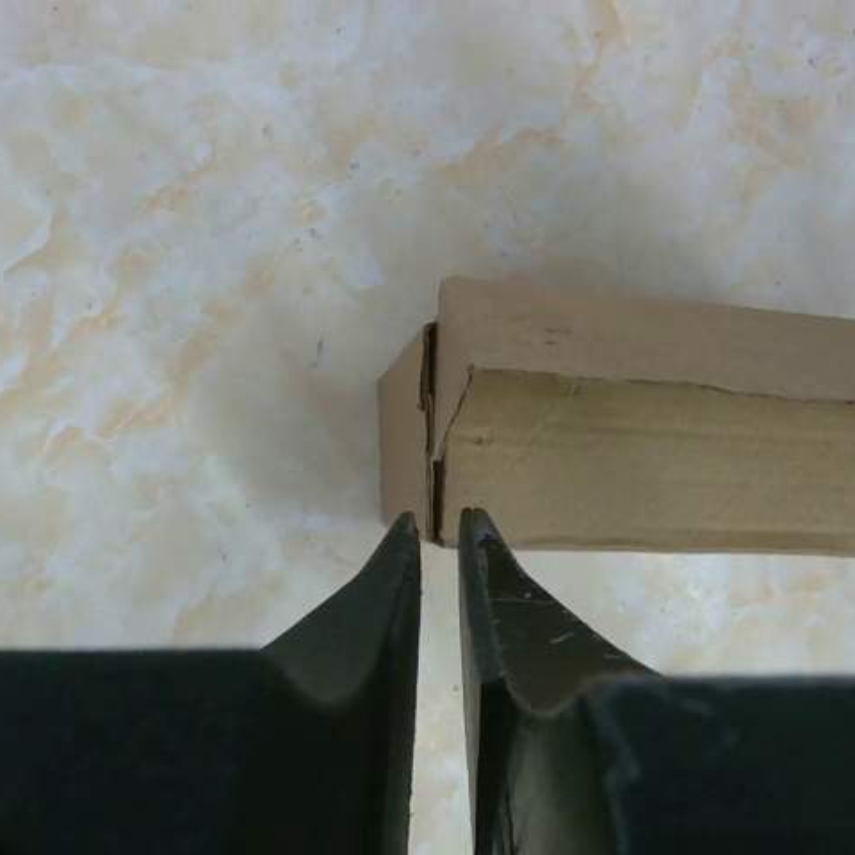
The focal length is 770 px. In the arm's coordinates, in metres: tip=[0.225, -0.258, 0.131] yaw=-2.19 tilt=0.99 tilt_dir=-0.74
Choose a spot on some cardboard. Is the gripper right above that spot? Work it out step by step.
Cardboard: pixel (659, 426)
Where the gripper would land: (443, 527)
Offset right in the image: about 0.056 m
Offset up in the image: about 0.024 m
Image right, in the arm's axes = (cos(yaw), sin(yaw)) = (cos(-2.19), sin(-2.19)) = (-0.580, -0.814)
Image up, in the arm's axes = (-sin(yaw), cos(yaw)) = (0.814, -0.580)
Move = offset right * image right + offset up * image up = 0.056 * (-0.580, -0.814) + 0.024 * (0.814, -0.580) = (-0.013, -0.060) m
New position = tip + move = (0.225, -0.258) + (-0.013, -0.060) = (0.212, -0.318) m
Distance to move = sqrt((-0.013)^2 + (-0.060)^2) = 0.061 m
Lined up (within 0.02 m)? 0.061 >= 0.02, so no
